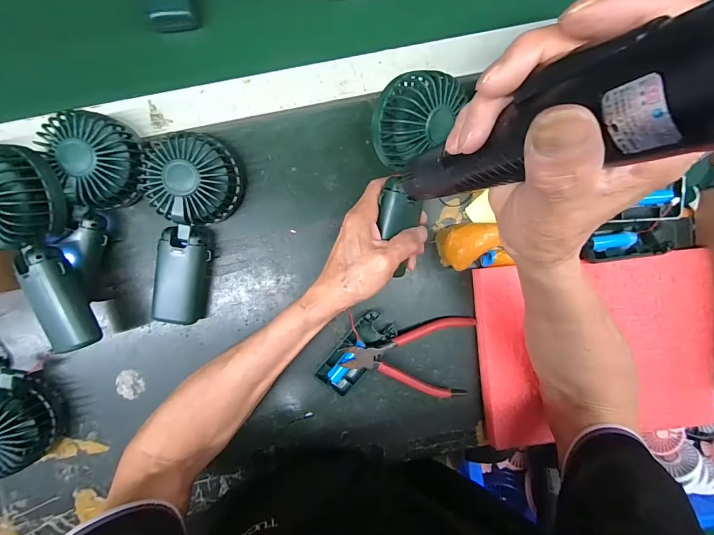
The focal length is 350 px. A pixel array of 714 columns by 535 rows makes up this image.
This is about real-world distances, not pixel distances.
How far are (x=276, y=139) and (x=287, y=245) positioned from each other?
4.36 inches

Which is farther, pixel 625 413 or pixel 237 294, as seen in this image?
pixel 237 294

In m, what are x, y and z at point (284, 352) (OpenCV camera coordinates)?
(-0.069, 0.080, 0.326)

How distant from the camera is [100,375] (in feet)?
1.216

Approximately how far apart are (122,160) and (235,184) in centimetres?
10.1

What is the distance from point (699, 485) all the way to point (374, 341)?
0.698 m

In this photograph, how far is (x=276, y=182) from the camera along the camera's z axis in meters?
0.366

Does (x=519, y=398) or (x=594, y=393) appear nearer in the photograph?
(x=594, y=393)

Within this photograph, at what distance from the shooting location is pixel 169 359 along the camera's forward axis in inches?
14.62

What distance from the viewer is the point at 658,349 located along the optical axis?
0.378 m

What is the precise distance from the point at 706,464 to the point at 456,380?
23.81 inches

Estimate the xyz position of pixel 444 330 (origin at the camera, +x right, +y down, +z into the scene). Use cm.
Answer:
(9.8, 7.1, 38.6)

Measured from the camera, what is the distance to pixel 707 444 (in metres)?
0.644

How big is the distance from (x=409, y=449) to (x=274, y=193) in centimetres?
31.8

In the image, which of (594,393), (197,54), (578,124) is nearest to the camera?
(578,124)

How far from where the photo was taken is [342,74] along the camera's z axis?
1.166 feet

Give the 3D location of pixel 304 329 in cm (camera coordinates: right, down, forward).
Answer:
(-4.9, 5.8, 32.3)

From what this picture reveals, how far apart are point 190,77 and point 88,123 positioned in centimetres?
36.5

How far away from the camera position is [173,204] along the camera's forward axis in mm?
320

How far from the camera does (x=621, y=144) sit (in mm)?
113

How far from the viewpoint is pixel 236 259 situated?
369mm

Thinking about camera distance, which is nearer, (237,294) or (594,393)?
(594,393)

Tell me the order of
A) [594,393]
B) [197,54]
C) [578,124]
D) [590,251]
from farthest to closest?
1. [197,54]
2. [590,251]
3. [594,393]
4. [578,124]
